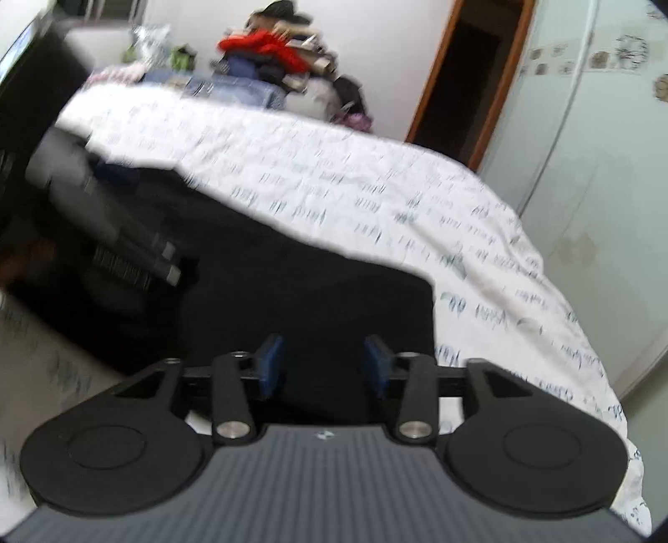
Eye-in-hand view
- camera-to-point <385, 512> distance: 34 mm
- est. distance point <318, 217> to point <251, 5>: 3015 mm
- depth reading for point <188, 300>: 191 mm
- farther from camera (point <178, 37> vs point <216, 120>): point <178, 37>
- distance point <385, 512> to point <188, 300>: 187 mm
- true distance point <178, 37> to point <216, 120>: 2932 mm
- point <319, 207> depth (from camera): 369 mm
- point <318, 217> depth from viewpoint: 347 mm
